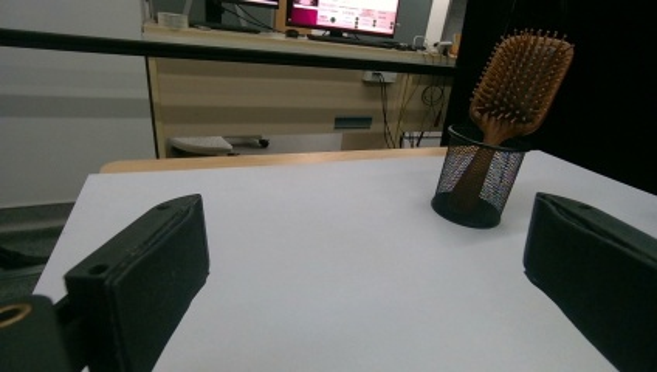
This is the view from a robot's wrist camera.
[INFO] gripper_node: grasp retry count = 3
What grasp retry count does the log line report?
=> 3 retries
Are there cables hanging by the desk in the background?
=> Yes, some cables hang down by the desk in the background.
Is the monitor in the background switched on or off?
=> The monitor in the background is switched on.
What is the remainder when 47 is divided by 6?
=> The remainder is 5.
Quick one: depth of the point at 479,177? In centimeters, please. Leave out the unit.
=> 36.2
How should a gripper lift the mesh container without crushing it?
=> Grip its sides gently and keep it upright, since thin mesh can bend and whatever is inside could tip out.
